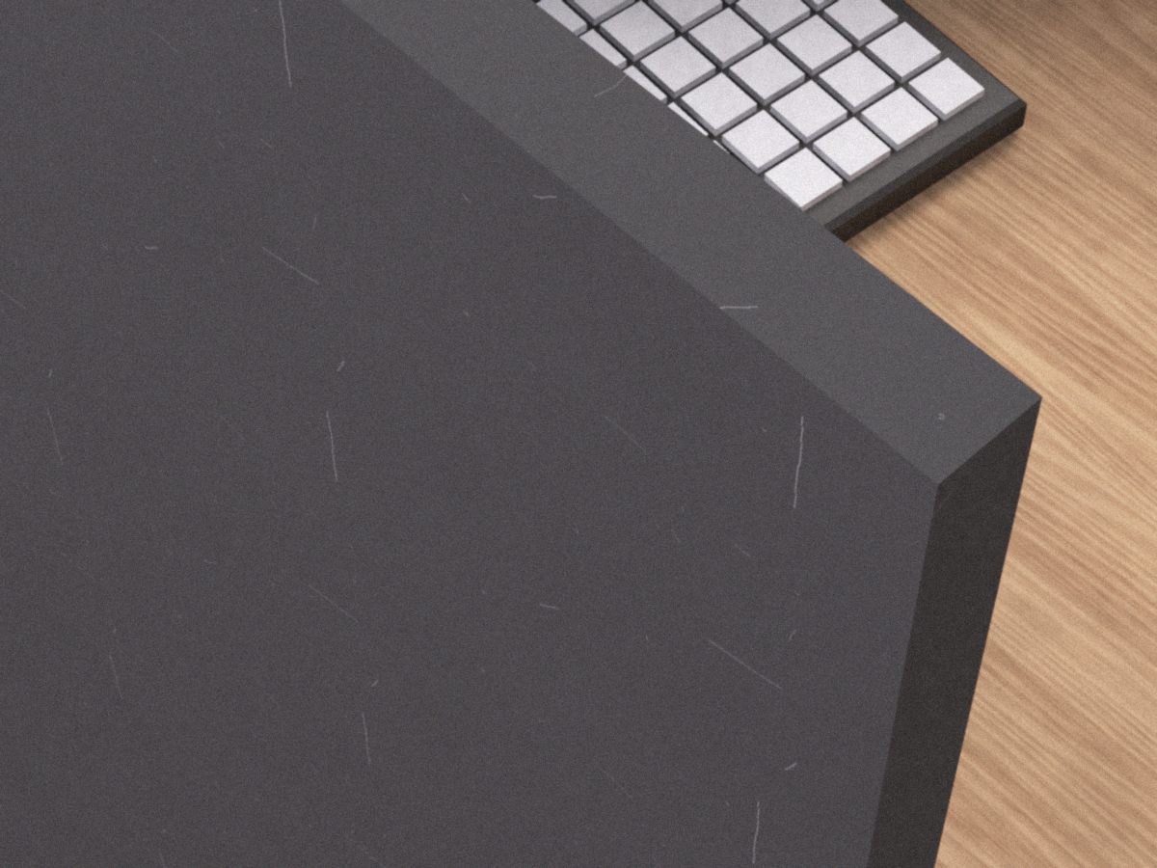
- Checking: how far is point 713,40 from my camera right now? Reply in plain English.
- The camera depth at point 713,40 is 86.7 centimeters.
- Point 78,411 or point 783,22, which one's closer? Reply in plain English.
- When point 783,22 and point 78,411 are compared by distance to the camera, the closer is point 78,411.
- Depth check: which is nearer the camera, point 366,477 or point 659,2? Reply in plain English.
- From the camera's viewpoint, the closer of point 366,477 and point 659,2 is point 366,477.
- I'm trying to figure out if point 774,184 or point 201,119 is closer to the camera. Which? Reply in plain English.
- Of point 774,184 and point 201,119, the camera is closer to point 201,119.
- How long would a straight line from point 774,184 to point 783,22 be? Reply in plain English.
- The Euclidean distance from point 774,184 to point 783,22 measures 6.4 centimeters.
